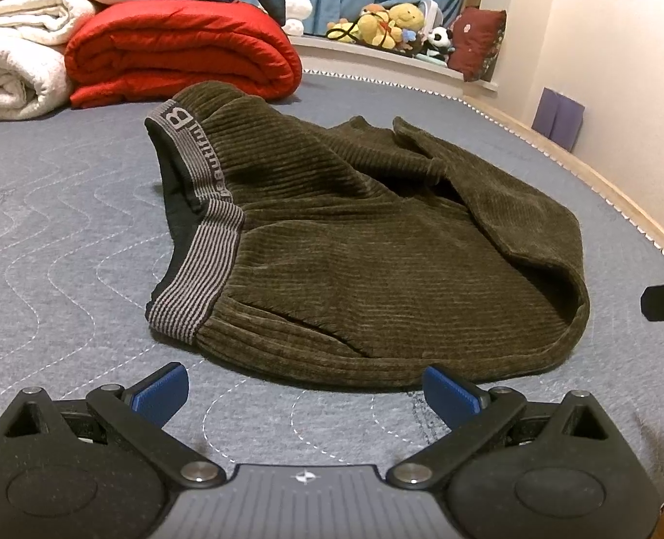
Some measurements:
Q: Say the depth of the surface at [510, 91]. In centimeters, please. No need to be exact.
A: 146 cm
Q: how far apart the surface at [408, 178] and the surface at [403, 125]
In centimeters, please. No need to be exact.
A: 24 cm
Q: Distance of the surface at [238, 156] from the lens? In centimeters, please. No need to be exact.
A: 38 cm
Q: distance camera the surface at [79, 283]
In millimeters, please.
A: 259 mm
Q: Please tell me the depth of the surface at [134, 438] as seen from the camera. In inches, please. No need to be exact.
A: 3 in
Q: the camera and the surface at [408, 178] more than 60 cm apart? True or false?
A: False
